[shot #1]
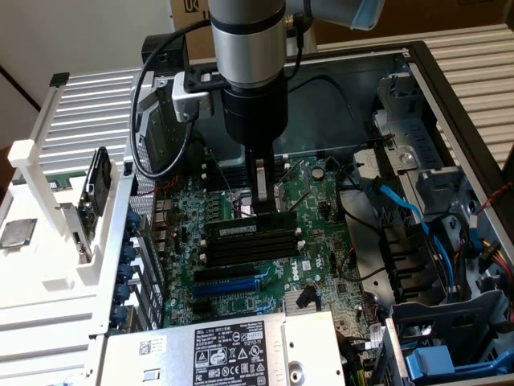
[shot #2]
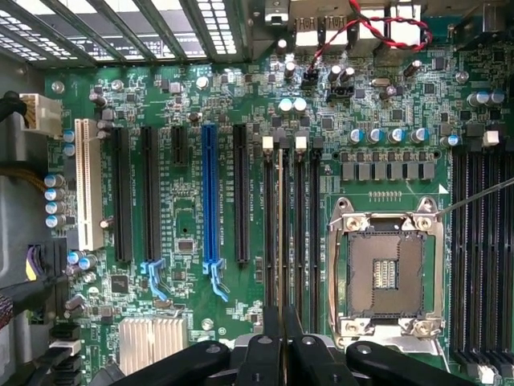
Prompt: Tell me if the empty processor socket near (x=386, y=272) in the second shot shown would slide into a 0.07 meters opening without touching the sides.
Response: Yes.

